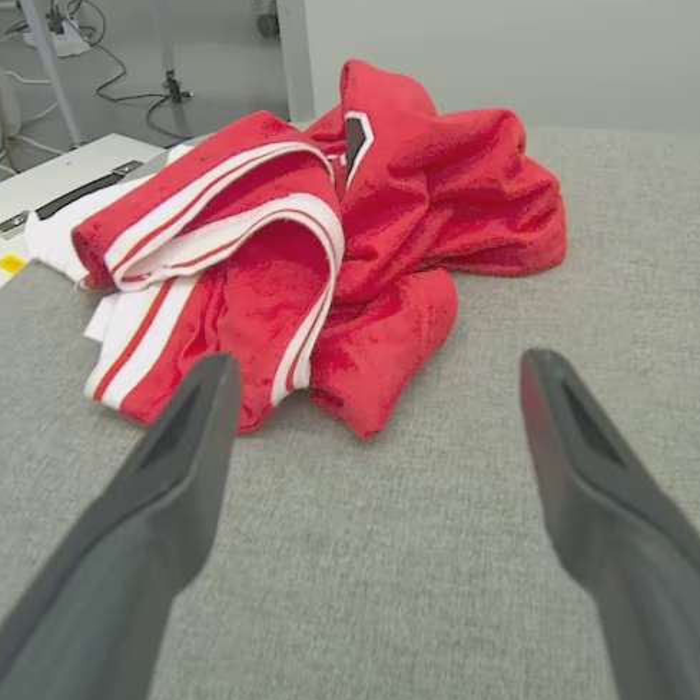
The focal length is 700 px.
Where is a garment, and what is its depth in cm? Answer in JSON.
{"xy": [275, 255], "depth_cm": 24.7}
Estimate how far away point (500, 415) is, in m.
0.231
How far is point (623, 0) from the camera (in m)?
0.562
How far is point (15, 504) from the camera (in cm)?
22.3
